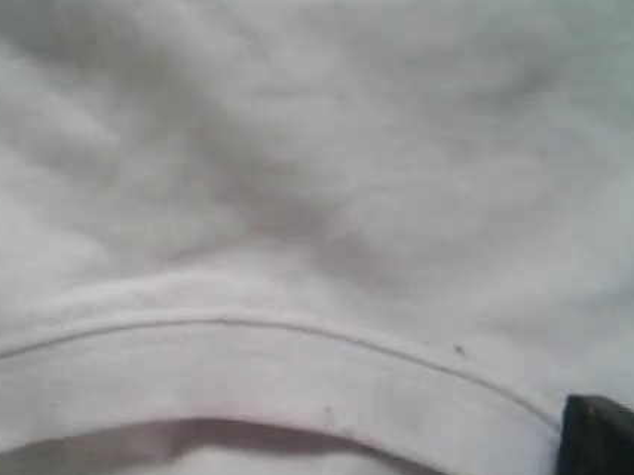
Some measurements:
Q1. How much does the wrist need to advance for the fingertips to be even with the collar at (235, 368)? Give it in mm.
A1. 20 millimetres in the pointing direction.

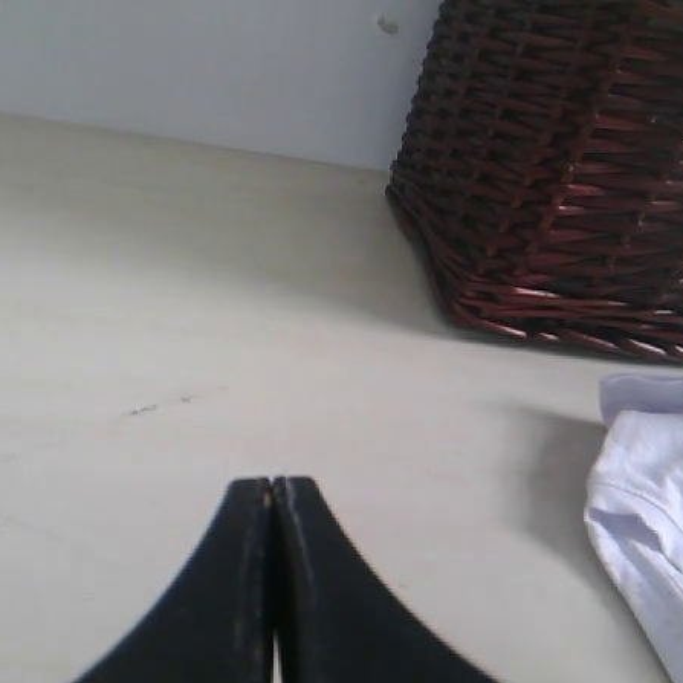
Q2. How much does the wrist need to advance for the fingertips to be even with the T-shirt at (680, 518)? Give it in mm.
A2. 207 millimetres in the pointing direction.

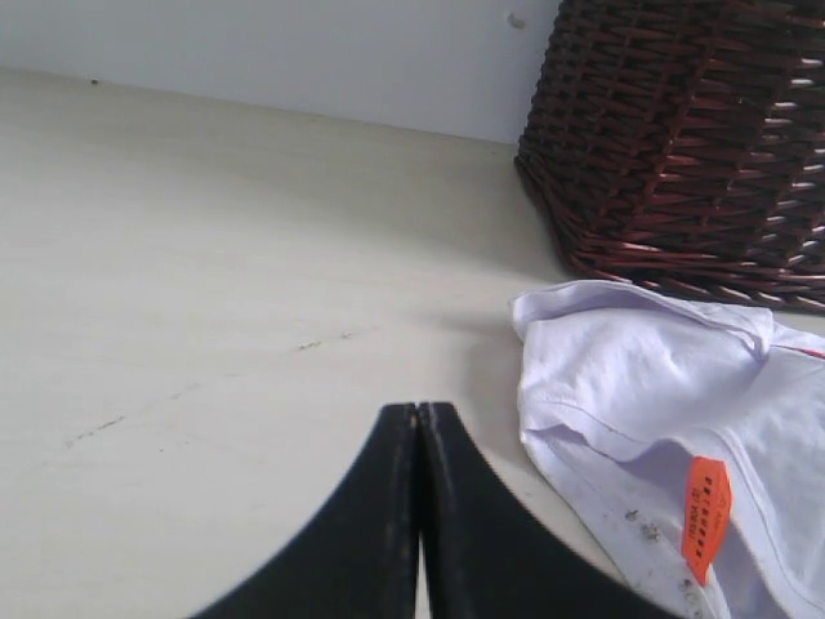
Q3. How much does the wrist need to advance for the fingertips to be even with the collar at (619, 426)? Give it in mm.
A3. 212 millimetres in the pointing direction.

